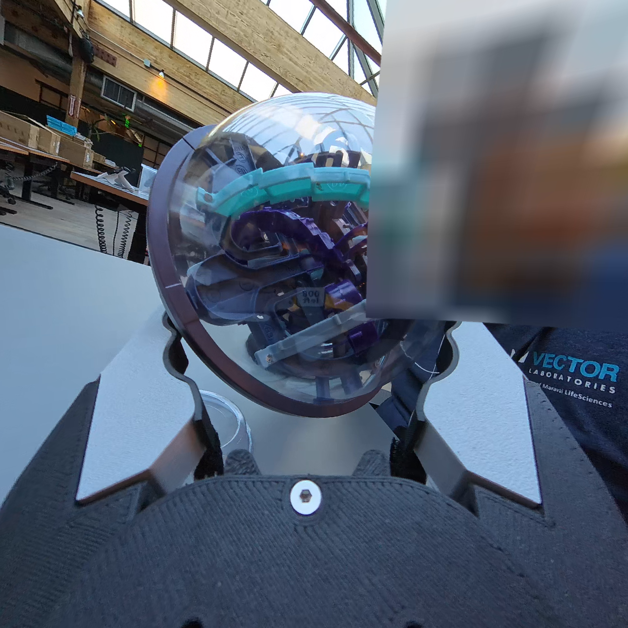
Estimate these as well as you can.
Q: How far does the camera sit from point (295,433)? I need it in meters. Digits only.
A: 0.30
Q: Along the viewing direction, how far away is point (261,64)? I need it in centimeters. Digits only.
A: 357
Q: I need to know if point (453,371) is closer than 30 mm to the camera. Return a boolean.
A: False
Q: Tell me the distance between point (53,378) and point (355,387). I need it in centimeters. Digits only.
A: 29
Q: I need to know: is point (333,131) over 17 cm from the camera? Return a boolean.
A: False
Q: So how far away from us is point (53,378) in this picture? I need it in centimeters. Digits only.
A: 24
